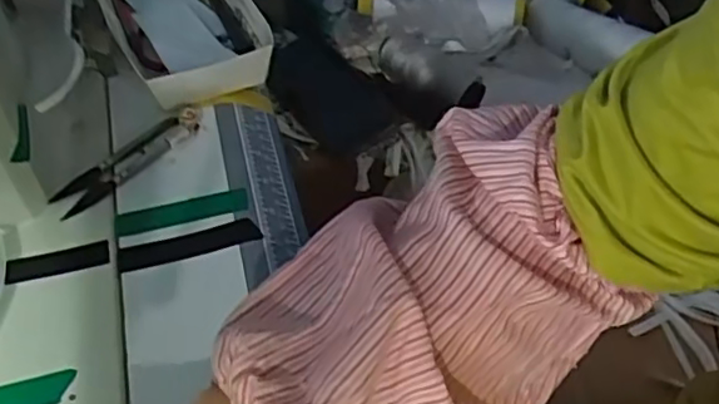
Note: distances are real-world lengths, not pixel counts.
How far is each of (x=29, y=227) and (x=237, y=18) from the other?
0.217 meters

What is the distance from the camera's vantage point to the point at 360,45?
82.2cm

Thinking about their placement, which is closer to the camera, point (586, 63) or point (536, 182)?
point (536, 182)

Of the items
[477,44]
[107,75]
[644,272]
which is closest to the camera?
[644,272]

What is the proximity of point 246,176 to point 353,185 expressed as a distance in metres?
0.268

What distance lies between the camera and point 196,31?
1.790 ft

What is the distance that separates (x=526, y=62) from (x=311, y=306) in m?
0.545

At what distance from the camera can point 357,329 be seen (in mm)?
302

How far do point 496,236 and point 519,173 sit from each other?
0.102ft

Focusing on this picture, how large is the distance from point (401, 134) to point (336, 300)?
0.422 meters

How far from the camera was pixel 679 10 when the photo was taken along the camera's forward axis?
0.792 m

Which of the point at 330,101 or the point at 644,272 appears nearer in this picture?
the point at 644,272

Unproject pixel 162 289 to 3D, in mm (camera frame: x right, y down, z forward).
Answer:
(-107, 47, 396)

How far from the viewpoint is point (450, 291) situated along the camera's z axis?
0.324 m

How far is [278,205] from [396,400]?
0.182 m

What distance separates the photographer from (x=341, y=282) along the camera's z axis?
1.108 ft

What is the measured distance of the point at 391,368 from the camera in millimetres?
308

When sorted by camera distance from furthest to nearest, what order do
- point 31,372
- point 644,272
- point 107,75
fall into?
point 107,75 → point 31,372 → point 644,272

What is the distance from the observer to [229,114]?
0.502 metres

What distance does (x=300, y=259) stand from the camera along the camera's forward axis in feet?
1.181

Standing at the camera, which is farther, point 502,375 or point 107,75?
point 107,75

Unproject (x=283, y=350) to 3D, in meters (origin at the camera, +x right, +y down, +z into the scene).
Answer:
(-0.032, 0.062, 0.306)

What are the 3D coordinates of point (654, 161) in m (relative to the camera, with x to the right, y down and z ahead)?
(0.116, -0.016, 0.288)
